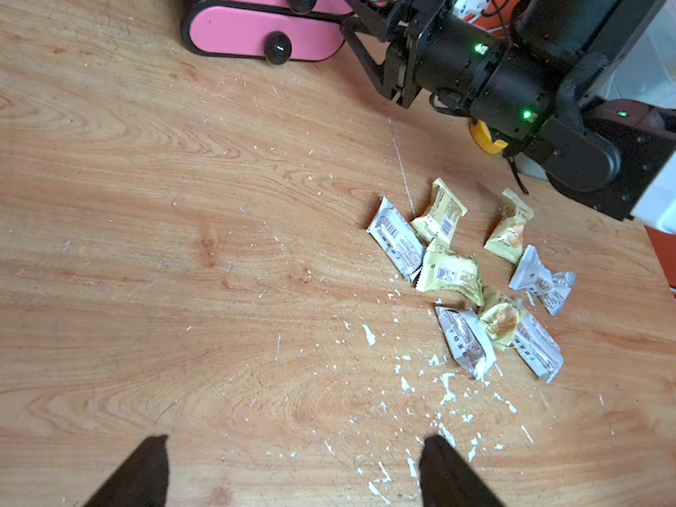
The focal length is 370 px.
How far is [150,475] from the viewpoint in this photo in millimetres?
81

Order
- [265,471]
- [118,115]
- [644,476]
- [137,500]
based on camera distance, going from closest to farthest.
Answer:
[137,500]
[265,471]
[118,115]
[644,476]

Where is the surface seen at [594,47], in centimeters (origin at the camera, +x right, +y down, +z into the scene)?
(18.5, -14.3, 29.7)

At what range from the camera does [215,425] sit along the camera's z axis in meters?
0.259

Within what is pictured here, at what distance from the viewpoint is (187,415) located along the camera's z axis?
0.825 ft

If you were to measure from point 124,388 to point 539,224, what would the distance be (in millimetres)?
552

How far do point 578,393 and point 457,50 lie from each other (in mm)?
388

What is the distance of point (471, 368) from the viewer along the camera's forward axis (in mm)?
373

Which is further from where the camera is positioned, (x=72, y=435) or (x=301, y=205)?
(x=301, y=205)

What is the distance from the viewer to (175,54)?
1.147ft

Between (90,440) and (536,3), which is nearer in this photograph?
(90,440)

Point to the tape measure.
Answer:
(483,136)

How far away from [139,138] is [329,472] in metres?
0.298

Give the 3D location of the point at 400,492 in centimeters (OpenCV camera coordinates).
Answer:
(4.8, 18.0, 31.6)

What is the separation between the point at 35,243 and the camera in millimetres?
234

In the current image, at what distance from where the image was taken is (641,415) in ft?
1.710

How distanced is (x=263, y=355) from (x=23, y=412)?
0.157 metres

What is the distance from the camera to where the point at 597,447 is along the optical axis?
0.458 m
